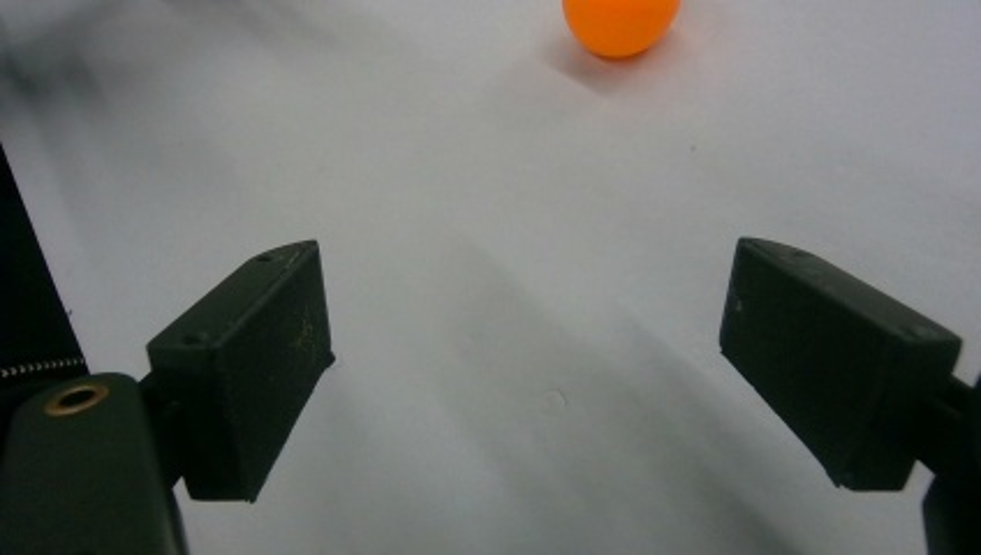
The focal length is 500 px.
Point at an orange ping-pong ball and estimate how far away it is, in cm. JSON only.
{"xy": [618, 26], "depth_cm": 16.2}
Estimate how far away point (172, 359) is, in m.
0.07
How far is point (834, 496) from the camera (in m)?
0.10
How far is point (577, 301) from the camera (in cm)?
13.9
